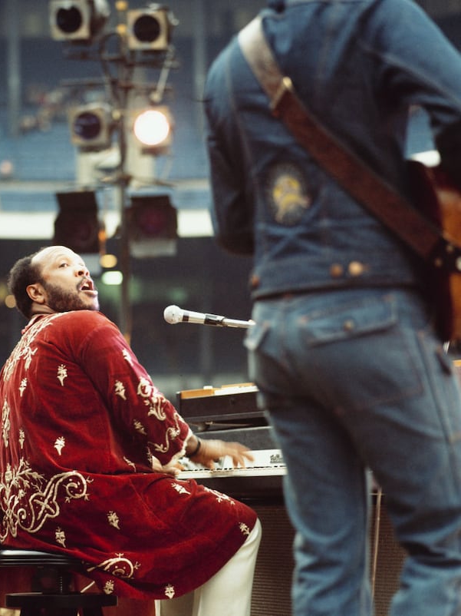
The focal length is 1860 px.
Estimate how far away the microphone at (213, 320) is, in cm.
619.5
